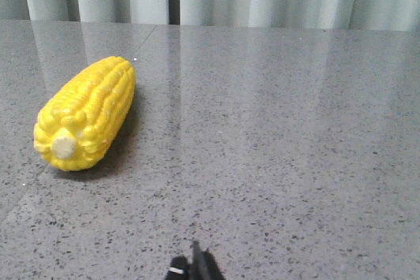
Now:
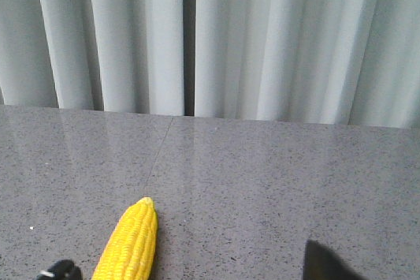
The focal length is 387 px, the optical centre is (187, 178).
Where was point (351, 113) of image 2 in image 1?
[350, 20]
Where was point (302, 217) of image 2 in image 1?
[303, 86]
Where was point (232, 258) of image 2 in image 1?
[224, 115]
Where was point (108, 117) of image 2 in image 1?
[84, 25]
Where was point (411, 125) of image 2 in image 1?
[415, 29]
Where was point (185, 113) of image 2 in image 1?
[170, 23]
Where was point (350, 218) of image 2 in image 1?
[357, 86]
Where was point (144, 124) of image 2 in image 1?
[124, 29]
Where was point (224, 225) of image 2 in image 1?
[215, 93]
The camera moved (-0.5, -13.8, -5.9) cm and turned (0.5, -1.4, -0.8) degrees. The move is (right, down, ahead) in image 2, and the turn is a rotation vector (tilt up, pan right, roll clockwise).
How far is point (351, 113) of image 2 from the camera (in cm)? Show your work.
Same point in image 1: (350, 20)
Lens distortion: small
With the camera's turn undone = (350, 20) rotated by (-0.5, 1.4, 0.8) degrees = (363, 25)
Disparity in y = 25 - 113 = -88 px
Pixels from centre = 25 - 178 = -153 px
Depth = (focal length · move down - pixels from centre · move ahead) / disparity = (387 · (-13.8) - (-153) · (-5.9)) / (-88) = (-5340.6 - 902.7) / (-88) = -6243.3 / (-88) = 70.9 cm
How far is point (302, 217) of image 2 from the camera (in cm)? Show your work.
Same point in image 1: (303, 86)
Lens distortion: small
With the camera's turn undone = (303, 86) rotated by (-0.5, 1.4, 0.8) degrees = (314, 91)
Disparity in y = 91 - 217 = -126 px
Pixels from centre = 91 - 178 = -87 px
Depth = (focal length · move down - pixels from centre · move ahead) / disparity = (387 · (-13.8) - (-87) · (-5.9)) / (-126) = (-5340.6 - 513.3) / (-126) = -5853.9 / (-126) = 46.5 cm
